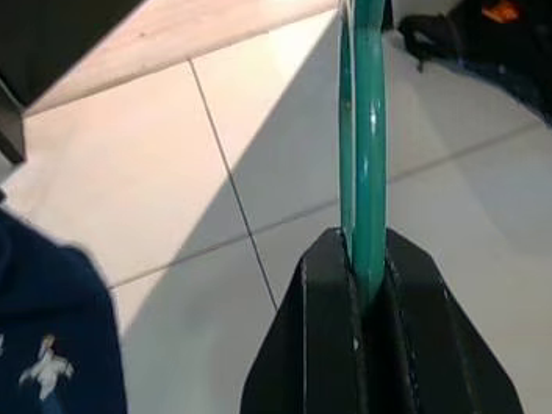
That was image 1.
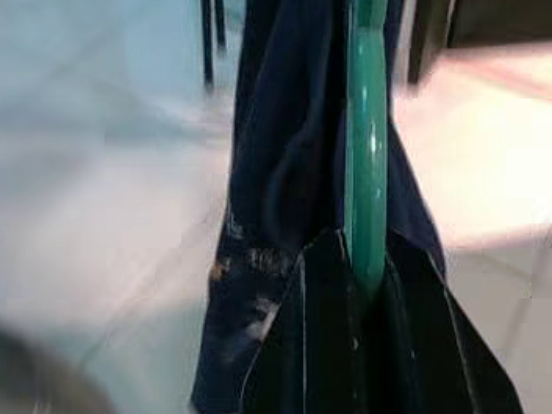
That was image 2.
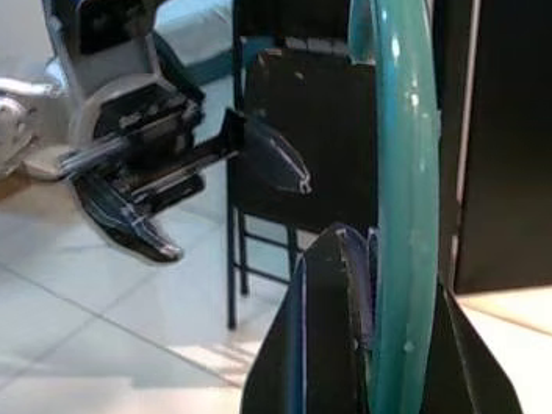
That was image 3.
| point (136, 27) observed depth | 13 in |
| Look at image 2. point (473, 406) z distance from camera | 3 in |
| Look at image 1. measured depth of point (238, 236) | 41 in |
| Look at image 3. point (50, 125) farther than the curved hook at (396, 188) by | 13 in |
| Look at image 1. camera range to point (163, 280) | 40 in |
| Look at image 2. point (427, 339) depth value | 3 in |
